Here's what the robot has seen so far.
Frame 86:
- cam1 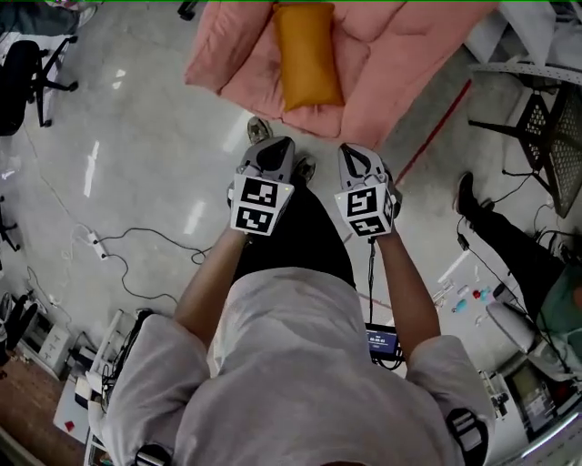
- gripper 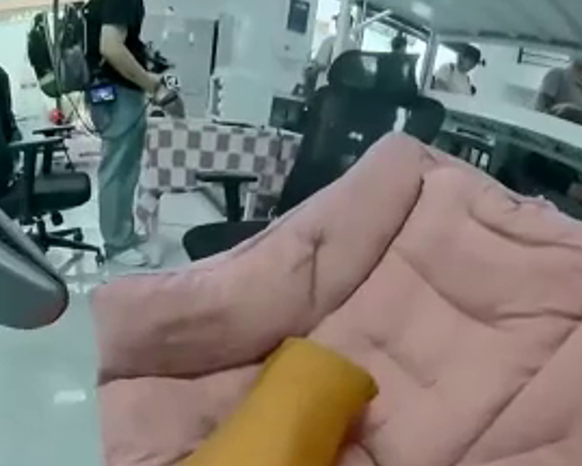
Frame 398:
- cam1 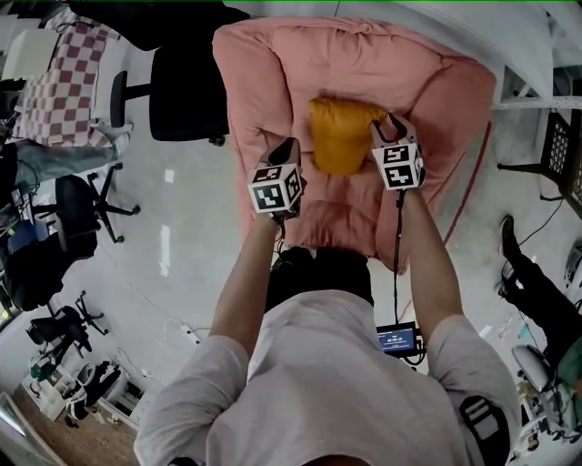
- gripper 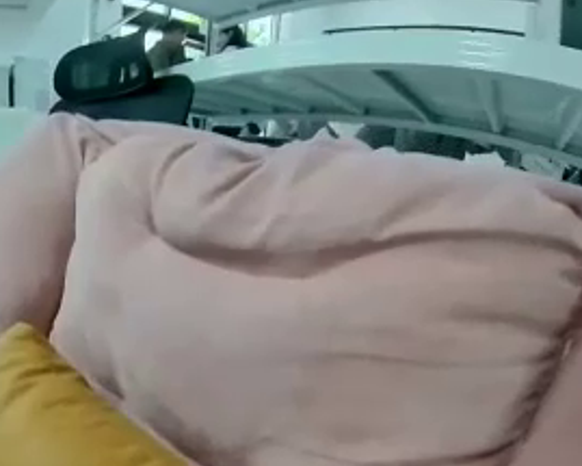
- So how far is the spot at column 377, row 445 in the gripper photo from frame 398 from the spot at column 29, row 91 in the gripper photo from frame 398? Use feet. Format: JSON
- {"estimate_ft": 14.3}
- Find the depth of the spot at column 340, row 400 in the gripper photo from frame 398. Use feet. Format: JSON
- {"estimate_ft": 0.4}
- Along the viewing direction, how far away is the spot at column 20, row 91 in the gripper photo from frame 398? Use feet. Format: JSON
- {"estimate_ft": 9.4}
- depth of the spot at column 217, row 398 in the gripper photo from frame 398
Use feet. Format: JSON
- {"estimate_ft": 0.5}
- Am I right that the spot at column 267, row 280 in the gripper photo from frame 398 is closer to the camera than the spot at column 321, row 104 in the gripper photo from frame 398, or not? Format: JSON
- {"estimate": true}
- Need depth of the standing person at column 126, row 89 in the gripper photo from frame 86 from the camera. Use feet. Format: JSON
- {"estimate_ft": 4.8}
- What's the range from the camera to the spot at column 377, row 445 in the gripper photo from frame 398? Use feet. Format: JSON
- {"estimate_ft": 0.4}
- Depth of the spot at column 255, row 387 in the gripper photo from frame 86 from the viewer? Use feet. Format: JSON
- {"estimate_ft": 1.5}
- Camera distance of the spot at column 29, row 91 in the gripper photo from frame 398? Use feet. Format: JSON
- {"estimate_ft": 9.7}
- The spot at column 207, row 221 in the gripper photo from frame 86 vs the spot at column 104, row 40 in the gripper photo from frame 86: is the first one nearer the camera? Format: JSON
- {"estimate": false}
